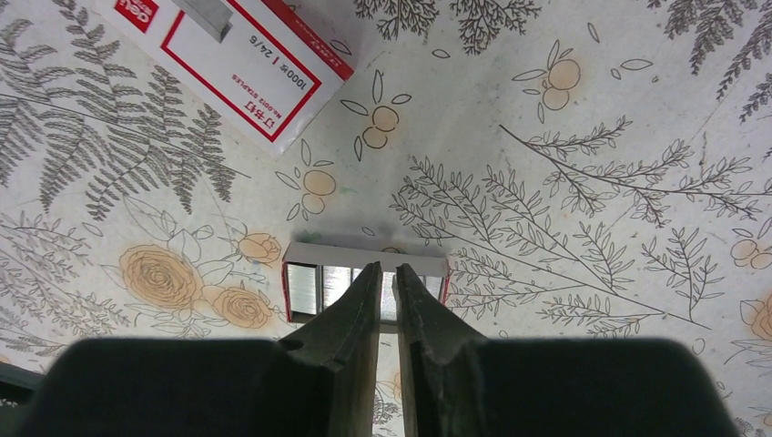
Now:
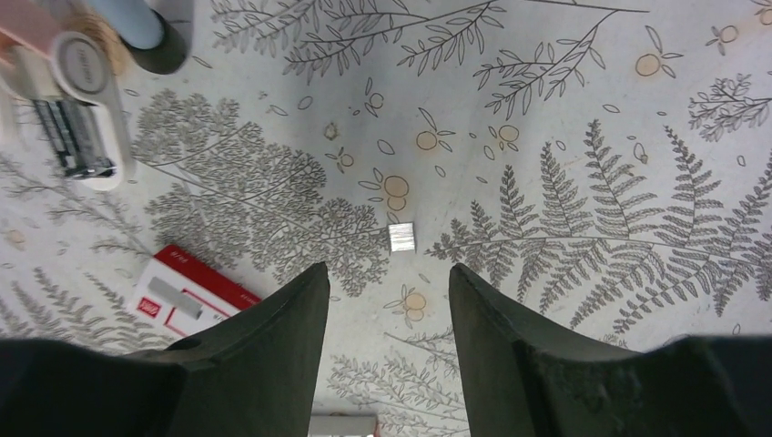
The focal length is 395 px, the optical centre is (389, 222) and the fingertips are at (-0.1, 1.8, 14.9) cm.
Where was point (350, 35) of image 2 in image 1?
out of view
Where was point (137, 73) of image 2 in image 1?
out of view
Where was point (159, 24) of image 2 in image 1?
out of view
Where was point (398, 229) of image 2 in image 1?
out of view
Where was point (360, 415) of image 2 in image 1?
[426, 255]
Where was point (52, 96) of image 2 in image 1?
out of view
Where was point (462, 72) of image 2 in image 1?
out of view
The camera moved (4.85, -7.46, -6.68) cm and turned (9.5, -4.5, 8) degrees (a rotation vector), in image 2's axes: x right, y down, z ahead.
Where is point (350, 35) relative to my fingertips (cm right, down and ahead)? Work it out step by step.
Match in image 1: out of view, so can't triangulate
Depth ~ 15.4 cm
Right of the camera = (x - centre x) * depth / focal length = (350 - 389) * 15.4 / 395 = -1.5 cm
Down from the camera = (y - centre y) * depth / focal length = (35 - 222) * 15.4 / 395 = -7.3 cm
Offset = (right, down, depth) - fingertips = (-1.5, -7.3, 15.4) - (-0.1, 1.8, 14.9) = (-1.4, -9.1, 0.5) cm
If I closed now, would that point be between the fingertips? no
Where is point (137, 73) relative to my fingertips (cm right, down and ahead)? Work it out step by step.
Match in image 1: out of view, so can't triangulate
Depth ~ 16.8 cm
Right of the camera ~ -10.9 cm
Down from the camera ~ -6.5 cm
Offset = (right, down, depth) - fingertips = (-10.9, -6.5, 16.8) - (-0.1, 1.8, 14.9) = (-10.8, -8.3, 1.9) cm
If I closed now, would that point be between the fingertips? no
